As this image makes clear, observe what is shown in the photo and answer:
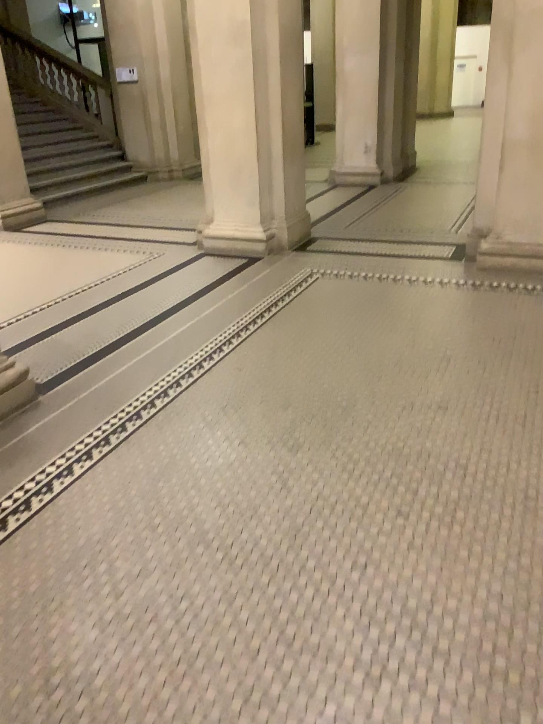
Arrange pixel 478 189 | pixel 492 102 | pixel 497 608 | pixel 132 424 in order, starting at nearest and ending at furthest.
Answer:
pixel 497 608 → pixel 132 424 → pixel 492 102 → pixel 478 189

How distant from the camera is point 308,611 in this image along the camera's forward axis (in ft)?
6.15

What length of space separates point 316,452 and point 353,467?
0.19 m

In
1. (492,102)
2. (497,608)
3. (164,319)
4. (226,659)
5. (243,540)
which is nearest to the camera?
(226,659)

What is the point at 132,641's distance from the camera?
70.6 inches

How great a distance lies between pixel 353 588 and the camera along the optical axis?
1.95 m

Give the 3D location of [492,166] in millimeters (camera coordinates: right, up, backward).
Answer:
(1766, 1491, -4770)

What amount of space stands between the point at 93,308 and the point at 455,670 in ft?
12.0

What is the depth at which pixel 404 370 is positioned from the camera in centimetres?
337

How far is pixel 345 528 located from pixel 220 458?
713mm

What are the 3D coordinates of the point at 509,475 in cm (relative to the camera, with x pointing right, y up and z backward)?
(98, -50, -246)

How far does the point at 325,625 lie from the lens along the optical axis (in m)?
1.82

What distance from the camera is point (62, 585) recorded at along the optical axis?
79.4 inches

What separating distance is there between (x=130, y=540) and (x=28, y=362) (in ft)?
6.12

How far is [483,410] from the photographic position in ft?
9.63

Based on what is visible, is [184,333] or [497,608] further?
[184,333]

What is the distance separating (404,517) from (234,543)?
0.64 m

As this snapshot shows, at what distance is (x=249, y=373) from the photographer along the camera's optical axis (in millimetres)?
3461

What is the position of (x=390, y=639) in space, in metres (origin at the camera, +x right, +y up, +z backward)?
(0.35, -0.84, -1.76)

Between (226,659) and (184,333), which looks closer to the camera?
(226,659)

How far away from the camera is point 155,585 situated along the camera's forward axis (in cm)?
200

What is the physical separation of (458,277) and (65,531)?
3.65 metres

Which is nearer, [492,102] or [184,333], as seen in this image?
[184,333]
